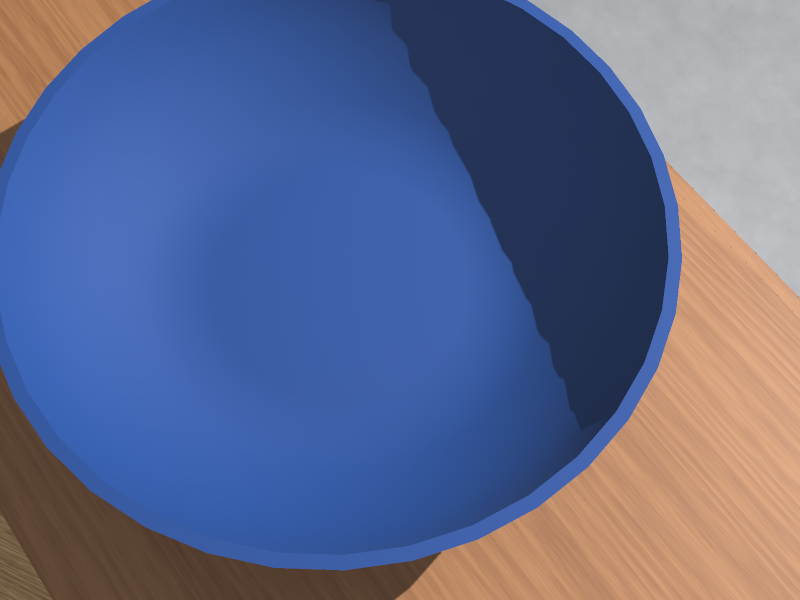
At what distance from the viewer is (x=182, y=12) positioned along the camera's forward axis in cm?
27.7

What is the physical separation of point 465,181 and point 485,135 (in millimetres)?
13

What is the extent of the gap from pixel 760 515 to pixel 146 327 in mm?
151

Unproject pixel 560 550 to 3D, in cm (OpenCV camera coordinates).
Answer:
(3.7, 5.7, 25.2)

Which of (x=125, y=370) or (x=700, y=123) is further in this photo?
(x=700, y=123)

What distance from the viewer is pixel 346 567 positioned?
0.707ft

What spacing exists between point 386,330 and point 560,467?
0.06 metres

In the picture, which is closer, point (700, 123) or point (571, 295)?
point (571, 295)

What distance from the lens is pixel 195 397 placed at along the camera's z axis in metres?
0.26

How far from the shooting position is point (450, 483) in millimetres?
242

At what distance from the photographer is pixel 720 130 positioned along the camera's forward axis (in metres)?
1.81

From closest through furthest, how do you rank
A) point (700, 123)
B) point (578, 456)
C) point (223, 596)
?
point (578, 456), point (223, 596), point (700, 123)

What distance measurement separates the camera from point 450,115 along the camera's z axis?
0.951ft

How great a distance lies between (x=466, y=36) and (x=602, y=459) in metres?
0.11

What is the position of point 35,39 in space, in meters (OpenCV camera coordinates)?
(-0.103, -0.074, 0.312)

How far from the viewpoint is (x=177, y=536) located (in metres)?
0.22

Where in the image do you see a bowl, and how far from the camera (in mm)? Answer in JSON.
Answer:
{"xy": [333, 271], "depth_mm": 278}

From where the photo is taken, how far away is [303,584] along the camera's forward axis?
0.25 meters
